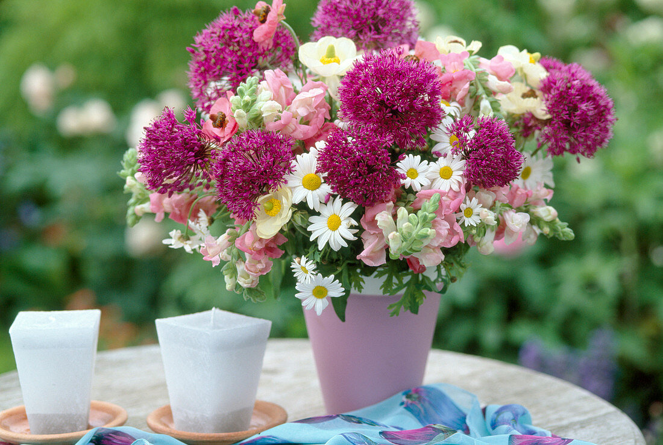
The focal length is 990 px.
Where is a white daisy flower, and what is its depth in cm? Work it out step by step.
Position in the image: (307, 180)
Opposite edges: (304, 153), (312, 208)
Size in the image = √((312 - 304)² + (208 - 153)²) = 56 px
Real size ≈ 5.7 cm
Depth = focal length × real size / size in the image = 990 × 5.7 / 56 = 100.8 cm
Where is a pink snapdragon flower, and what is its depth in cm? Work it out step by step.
Position in the image: (440, 226)
Opposite edges: (432, 266), (446, 191)
Size in the image = √((446 - 432)² + (266 - 191)²) = 76 px
Real size ≈ 7.7 cm
Depth = focal length × real size / size in the image = 990 × 7.7 / 76 = 100.3 cm
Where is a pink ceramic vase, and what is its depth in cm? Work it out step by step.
Position in the image: (369, 350)
Opposite edges: (319, 377), (437, 314)
Size in the image = √((437 - 319)² + (377 - 314)²) = 134 px
Real size ≈ 15.6 cm
Depth = focal length × real size / size in the image = 990 × 15.6 / 134 = 115.3 cm
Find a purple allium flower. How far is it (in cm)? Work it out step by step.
Position in the image: (233, 55)
Opposite edges: (190, 79), (284, 28)
Size in the image = √((284 - 190)² + (79 - 28)²) = 107 px
Real size ≈ 11.7 cm
Depth = focal length × real size / size in the image = 990 × 11.7 / 107 = 108.3 cm
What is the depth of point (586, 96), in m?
1.077
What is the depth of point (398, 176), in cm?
99.2
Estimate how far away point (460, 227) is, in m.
1.002
